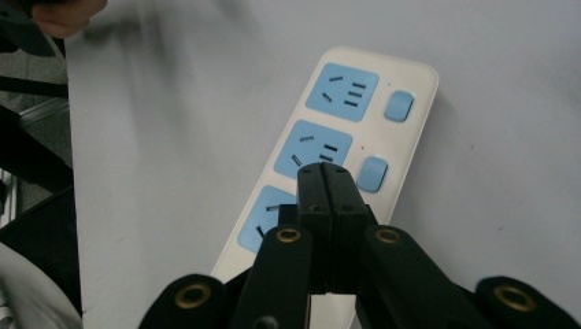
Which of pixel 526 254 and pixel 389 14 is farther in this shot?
pixel 389 14

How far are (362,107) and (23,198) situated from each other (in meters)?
1.369

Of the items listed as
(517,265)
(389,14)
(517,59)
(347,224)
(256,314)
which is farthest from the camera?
(389,14)

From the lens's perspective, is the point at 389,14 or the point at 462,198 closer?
the point at 462,198

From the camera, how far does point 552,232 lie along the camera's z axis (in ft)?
0.489

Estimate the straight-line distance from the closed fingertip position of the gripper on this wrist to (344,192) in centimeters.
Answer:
3.3

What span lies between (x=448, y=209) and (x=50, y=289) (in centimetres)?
36.5

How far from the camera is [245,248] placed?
0.148 m

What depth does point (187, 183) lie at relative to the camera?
204 millimetres

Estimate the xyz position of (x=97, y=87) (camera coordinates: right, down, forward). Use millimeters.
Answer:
(-169, -68, 260)

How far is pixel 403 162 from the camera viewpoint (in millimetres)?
149

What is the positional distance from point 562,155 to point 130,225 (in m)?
0.264

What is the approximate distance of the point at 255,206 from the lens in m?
0.156

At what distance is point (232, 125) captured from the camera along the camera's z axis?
215 millimetres

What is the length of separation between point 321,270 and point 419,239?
10.9 centimetres

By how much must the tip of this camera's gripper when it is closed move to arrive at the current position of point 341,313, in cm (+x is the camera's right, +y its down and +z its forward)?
(1.3, 5.7, 1.4)

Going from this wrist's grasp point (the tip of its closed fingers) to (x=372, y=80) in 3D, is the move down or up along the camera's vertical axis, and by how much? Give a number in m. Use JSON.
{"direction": "up", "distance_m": 0.055}

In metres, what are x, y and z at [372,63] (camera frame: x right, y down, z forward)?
(0.048, -0.059, 0.175)

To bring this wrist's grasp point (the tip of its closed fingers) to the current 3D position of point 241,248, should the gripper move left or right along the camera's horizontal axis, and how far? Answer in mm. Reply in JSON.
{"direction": "left", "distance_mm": 33}

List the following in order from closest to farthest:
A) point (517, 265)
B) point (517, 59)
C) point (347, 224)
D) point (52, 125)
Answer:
1. point (347, 224)
2. point (517, 265)
3. point (517, 59)
4. point (52, 125)

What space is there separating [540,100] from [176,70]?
25.8cm

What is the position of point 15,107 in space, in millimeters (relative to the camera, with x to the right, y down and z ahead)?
(-1140, -236, 1230)

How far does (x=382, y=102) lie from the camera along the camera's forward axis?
0.164m

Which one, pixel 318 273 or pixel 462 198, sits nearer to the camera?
pixel 318 273

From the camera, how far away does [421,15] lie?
218 mm

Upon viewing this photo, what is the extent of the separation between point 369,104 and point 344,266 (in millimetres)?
112

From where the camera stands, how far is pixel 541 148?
0.542 feet
